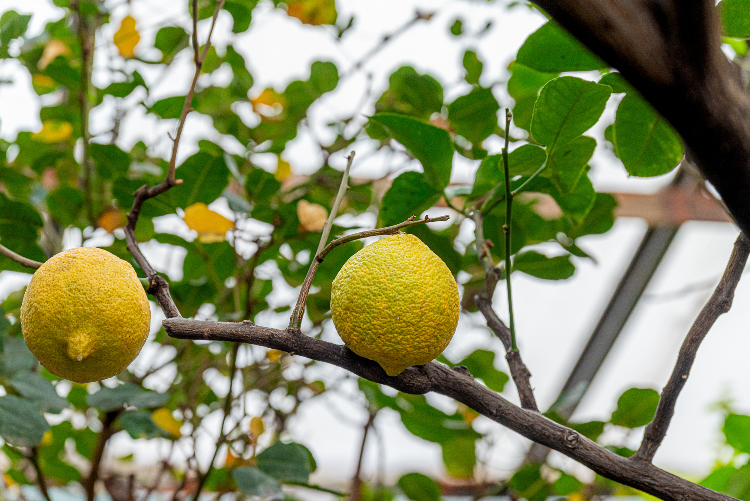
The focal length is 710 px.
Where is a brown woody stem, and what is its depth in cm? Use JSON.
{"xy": [340, 241], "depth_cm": 39.7}
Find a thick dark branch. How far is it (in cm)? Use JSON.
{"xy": [495, 320], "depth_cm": 50.5}
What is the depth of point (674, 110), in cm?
29.9
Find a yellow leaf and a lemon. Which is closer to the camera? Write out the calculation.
Yellow leaf: at (207, 223), depth: about 59.5 cm
Lemon: at (395, 303), depth: about 39.3 cm
Compare the depths: 39.3 < 59.5
Answer: lemon
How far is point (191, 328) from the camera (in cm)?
39.5
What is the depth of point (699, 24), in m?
0.290
